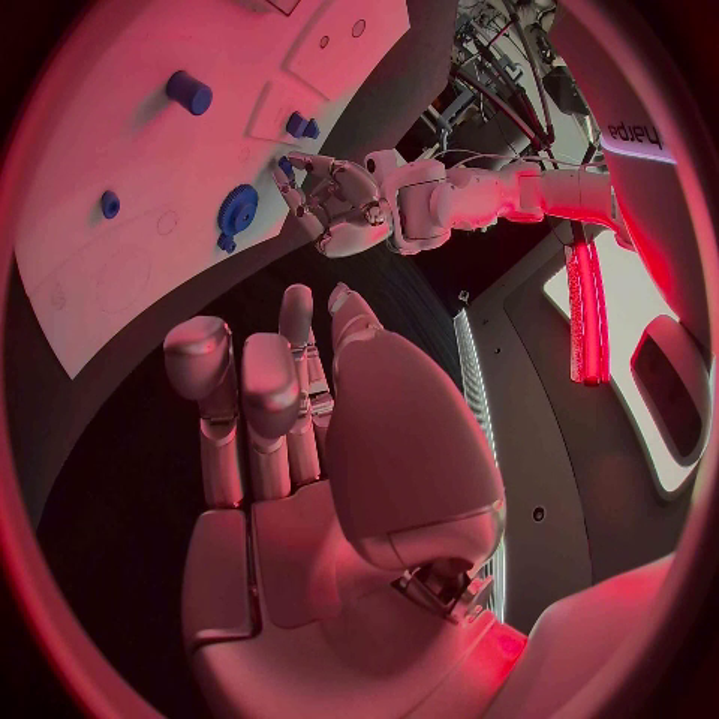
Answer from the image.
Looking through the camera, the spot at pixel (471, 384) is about 2.03 m away.
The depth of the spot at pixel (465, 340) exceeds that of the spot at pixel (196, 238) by 2.29 m.
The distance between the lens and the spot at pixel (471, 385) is 2.02 m.
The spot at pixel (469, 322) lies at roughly 2.58 m from the camera.
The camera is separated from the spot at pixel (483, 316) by 2.42 m.
